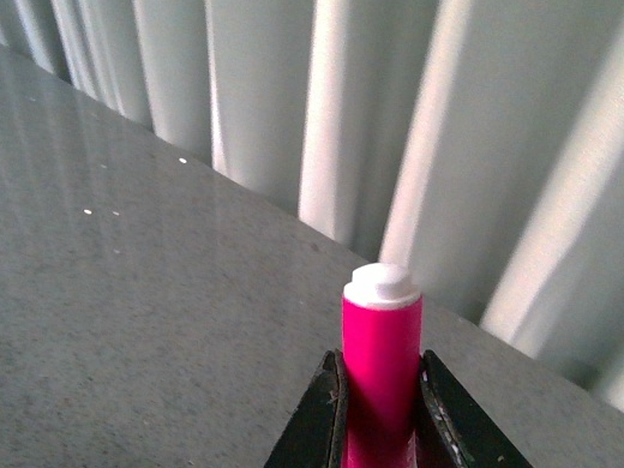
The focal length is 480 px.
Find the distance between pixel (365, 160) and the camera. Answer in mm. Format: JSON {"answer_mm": 522}
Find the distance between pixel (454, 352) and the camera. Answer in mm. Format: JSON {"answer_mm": 441}
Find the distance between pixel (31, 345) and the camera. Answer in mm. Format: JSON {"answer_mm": 408}
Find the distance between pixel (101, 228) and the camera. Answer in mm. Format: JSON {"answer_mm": 543}
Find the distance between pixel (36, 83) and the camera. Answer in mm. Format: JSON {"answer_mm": 856}
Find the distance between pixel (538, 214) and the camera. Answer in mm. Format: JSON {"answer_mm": 397}
